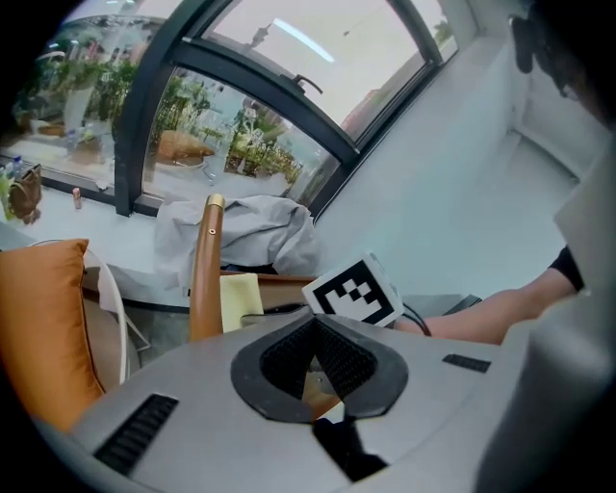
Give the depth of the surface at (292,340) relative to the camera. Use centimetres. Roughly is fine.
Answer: around 8 cm
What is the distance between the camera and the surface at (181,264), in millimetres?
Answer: around 392 mm
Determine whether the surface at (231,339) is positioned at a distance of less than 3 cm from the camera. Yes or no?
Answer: no
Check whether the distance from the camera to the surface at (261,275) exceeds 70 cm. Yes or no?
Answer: no
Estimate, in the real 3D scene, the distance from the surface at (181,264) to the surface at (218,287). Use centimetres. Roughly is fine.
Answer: around 43 cm
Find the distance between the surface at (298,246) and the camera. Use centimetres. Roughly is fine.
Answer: around 56 cm
